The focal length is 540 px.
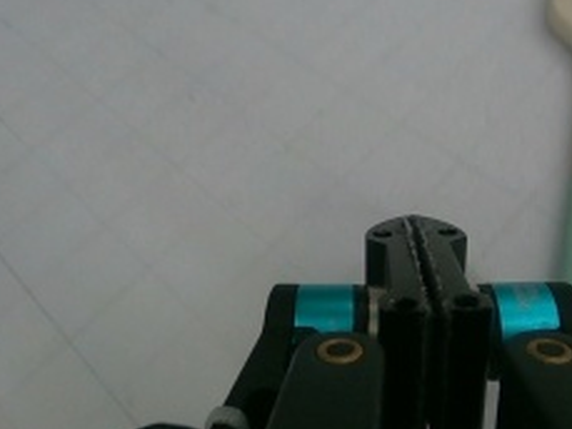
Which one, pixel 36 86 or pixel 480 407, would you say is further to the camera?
pixel 36 86

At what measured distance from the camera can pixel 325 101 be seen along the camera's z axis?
153 millimetres

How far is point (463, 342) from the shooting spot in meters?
0.069

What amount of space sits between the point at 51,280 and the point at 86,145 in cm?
4.2

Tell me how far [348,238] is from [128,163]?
0.067 meters

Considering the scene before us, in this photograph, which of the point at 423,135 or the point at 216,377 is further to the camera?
the point at 423,135

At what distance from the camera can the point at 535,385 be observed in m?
0.058

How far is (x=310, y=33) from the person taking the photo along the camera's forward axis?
16.8cm

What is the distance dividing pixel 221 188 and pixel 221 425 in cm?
8.7

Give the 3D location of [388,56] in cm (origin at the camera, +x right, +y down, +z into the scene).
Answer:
(3.0, -4.6, 15.6)

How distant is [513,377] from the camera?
0.202 feet

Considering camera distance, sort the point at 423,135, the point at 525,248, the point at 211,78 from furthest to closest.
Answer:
the point at 211,78 > the point at 423,135 > the point at 525,248

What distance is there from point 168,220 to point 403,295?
0.274 ft

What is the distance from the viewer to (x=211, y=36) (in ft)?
0.579

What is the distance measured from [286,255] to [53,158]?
77mm

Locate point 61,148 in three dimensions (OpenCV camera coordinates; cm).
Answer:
(-6.3, -1.9, 16.5)

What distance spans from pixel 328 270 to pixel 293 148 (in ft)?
0.124

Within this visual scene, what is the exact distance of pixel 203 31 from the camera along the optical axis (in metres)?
0.179

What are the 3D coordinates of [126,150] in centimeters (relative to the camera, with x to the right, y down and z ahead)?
(-4.4, -1.8, 15.9)

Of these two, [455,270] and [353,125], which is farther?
[353,125]

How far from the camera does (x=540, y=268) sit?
11.4cm

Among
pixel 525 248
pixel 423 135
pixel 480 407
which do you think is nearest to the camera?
pixel 480 407

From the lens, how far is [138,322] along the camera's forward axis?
0.130 m
